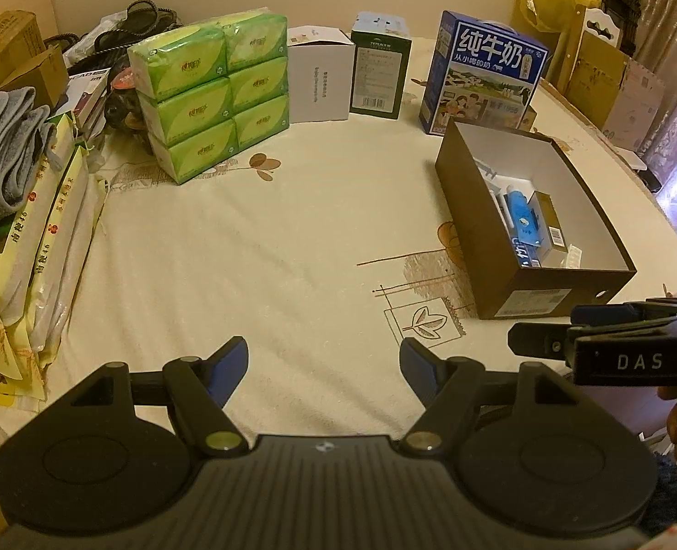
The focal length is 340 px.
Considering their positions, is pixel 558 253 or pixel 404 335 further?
pixel 558 253

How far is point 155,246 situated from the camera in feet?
1.524

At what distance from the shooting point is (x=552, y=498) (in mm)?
40

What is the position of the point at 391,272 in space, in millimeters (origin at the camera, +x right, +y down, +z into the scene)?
(74, -3, 476)

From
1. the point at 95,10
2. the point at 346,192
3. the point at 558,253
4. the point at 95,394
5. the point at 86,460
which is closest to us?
the point at 86,460

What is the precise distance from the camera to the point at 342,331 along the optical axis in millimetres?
417

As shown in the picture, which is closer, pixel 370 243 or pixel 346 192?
pixel 370 243

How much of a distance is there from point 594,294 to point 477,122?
36.8cm

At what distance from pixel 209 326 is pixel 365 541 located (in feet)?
1.307

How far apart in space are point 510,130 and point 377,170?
28.2cm

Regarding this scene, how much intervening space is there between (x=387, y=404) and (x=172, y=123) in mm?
505

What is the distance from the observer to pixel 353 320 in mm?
427

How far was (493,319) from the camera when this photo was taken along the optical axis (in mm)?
445

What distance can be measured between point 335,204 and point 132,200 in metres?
0.361

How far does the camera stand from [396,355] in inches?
15.93

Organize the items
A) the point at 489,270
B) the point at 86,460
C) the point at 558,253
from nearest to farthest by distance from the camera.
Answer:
the point at 86,460 < the point at 489,270 < the point at 558,253

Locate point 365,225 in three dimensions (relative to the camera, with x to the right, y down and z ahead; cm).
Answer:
(4.2, -7.5, 52.3)

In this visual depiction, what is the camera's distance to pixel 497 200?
0.559 meters

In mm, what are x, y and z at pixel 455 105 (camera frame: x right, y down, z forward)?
(256, -362, 643)

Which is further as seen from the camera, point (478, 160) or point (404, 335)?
point (478, 160)

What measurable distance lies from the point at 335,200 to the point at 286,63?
285mm

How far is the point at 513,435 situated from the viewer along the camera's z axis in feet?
0.193

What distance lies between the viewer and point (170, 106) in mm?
431
